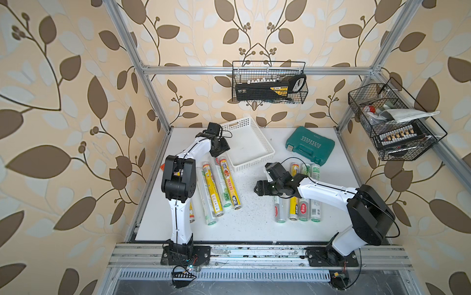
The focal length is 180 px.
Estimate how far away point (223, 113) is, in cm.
117.4
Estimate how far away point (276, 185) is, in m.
0.741
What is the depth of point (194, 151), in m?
0.631
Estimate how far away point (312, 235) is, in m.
0.814
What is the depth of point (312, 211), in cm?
84.0
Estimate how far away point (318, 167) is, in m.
0.988
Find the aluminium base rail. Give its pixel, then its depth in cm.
(122, 257), 75.9 cm
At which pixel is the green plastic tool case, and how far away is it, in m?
(310, 146), 1.073 m
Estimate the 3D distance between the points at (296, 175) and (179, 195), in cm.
41.9
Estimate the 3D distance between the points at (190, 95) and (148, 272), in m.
0.881
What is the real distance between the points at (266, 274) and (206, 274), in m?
0.237
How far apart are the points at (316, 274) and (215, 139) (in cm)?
68.0
